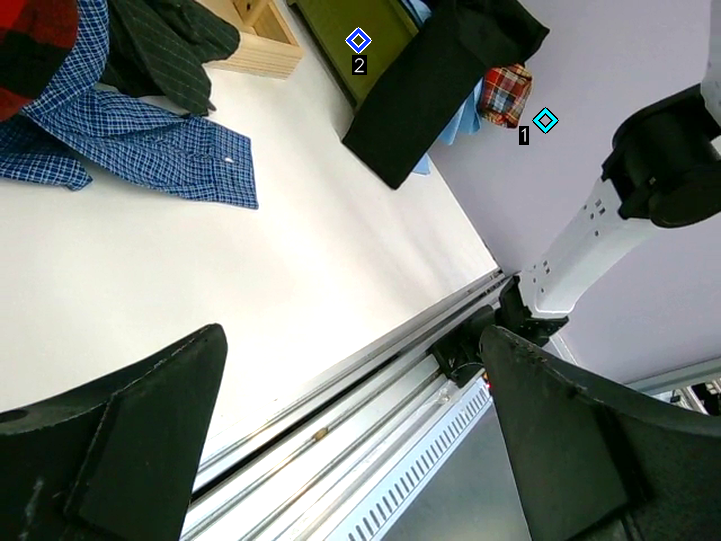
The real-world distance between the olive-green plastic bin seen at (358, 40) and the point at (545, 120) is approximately 370 mm.
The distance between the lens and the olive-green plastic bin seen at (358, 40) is 721 mm.
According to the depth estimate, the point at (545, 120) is 806 mm from the camera.
